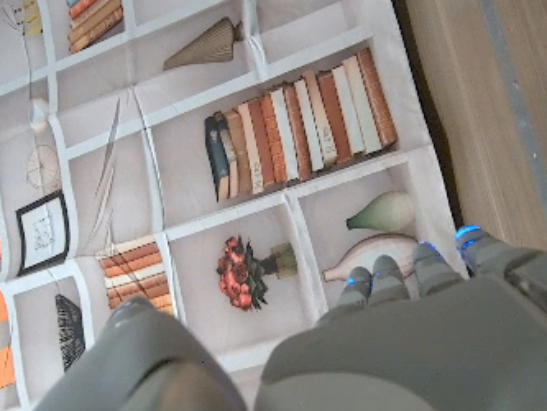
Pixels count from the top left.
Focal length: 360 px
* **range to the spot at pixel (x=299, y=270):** 48.5 cm
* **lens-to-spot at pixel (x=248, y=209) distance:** 49.6 cm
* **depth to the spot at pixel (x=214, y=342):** 51.2 cm
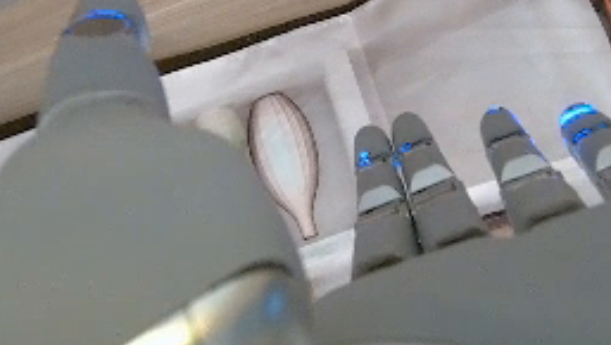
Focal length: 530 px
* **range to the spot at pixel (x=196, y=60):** 48.6 cm
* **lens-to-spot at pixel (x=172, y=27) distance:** 41.3 cm
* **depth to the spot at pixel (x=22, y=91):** 45.6 cm
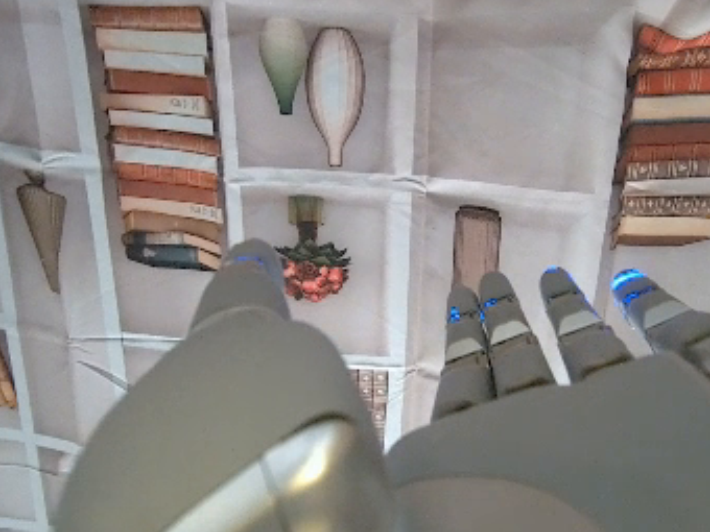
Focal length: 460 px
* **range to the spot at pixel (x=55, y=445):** 67.7 cm
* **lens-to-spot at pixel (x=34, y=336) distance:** 64.2 cm
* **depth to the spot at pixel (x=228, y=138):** 50.0 cm
